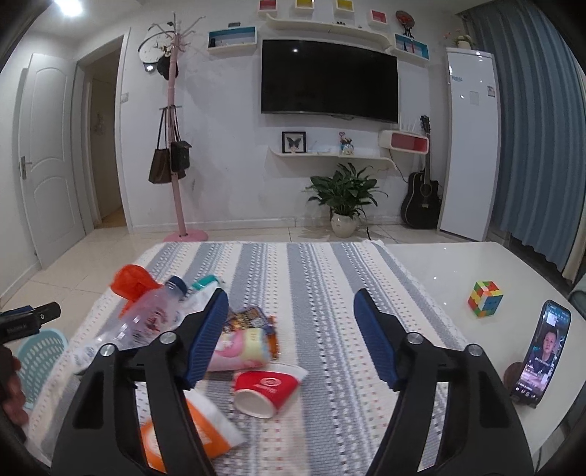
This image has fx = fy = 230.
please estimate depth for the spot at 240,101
1.43 meters

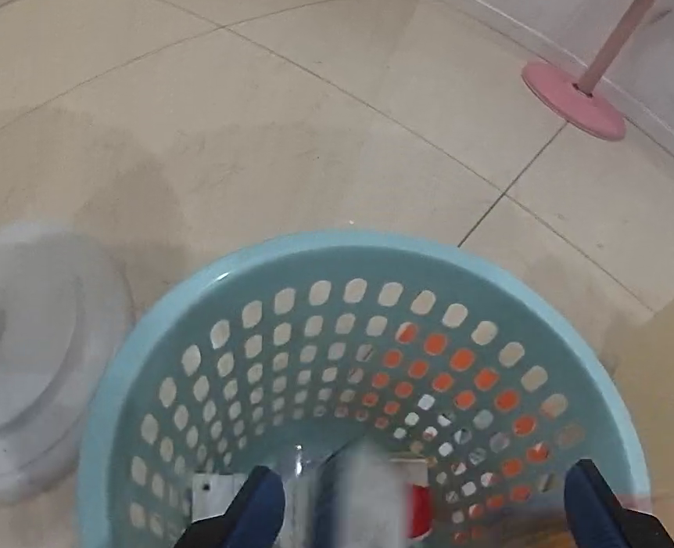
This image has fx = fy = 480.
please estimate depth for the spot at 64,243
0.59 meters

